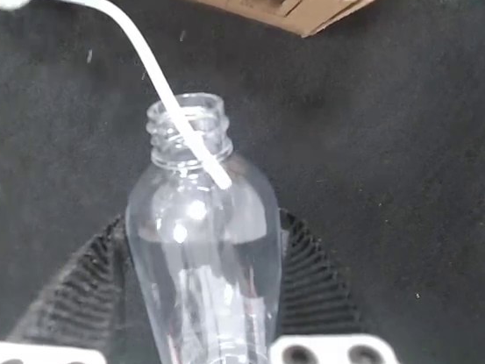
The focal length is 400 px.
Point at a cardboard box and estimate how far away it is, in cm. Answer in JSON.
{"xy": [300, 0], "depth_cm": 13.4}
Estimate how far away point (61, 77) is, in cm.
16.7
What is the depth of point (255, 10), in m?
0.156
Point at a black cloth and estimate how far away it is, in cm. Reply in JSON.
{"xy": [362, 117], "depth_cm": 17.6}
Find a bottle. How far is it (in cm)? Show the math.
Position in the image: (206, 246)
Opposite edges: (129, 240), (280, 240)
Size in pixels = 280 - 129 = 151 px
Physical size ~ 4.4 cm
Depth = focal length * physical size / size in pixels = 400 * 4.4 / 151 = 11.7 cm
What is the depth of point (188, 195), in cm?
11.2
